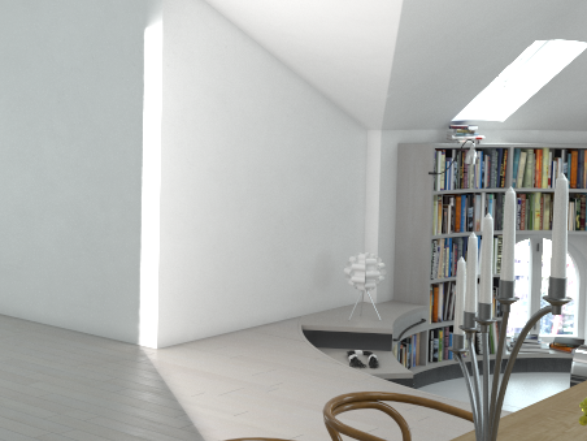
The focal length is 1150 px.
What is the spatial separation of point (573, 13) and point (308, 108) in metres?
2.16

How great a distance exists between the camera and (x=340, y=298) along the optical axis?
9.78 m

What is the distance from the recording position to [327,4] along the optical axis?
24.9ft

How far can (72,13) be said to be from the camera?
823 cm

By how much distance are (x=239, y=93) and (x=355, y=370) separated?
2.23 meters

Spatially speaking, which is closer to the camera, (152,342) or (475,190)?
(152,342)

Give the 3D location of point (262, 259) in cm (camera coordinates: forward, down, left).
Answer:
(886, 30, 24)

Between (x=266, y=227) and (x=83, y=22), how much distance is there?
2089 mm

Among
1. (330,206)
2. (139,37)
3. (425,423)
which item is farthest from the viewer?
(330,206)

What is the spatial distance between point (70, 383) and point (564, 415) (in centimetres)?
390

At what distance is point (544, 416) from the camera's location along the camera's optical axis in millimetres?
3722

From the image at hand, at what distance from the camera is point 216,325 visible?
847 centimetres

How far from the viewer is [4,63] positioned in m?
8.71

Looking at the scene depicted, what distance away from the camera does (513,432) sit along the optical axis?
3536mm

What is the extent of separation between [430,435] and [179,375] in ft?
5.78

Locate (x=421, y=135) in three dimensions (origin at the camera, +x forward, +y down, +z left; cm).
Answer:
(1030, -75, -112)

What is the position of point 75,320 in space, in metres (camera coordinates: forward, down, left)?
(8.43, 0.74, 1.60)

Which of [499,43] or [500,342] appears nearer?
[500,342]

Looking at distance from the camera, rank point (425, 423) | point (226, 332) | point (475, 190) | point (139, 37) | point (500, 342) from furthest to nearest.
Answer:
point (475, 190) > point (226, 332) > point (139, 37) > point (425, 423) > point (500, 342)

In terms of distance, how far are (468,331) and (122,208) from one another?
5638 millimetres

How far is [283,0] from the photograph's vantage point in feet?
25.3

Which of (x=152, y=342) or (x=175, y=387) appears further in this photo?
(x=152, y=342)

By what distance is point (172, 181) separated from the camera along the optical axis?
26.0 feet
